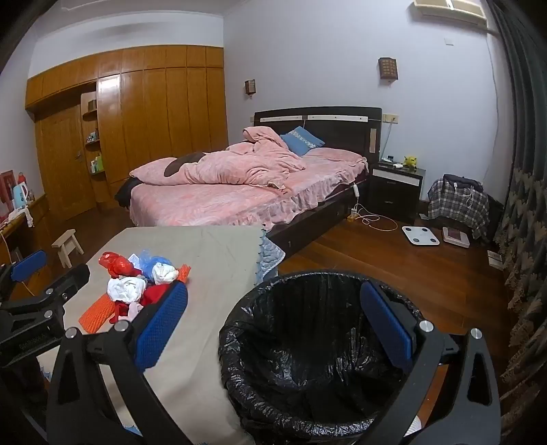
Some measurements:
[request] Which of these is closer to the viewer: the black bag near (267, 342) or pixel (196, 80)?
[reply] black bag near (267, 342)
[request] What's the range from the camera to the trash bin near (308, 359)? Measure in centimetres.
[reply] 39.6
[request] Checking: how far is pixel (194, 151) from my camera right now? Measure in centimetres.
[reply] 325.3
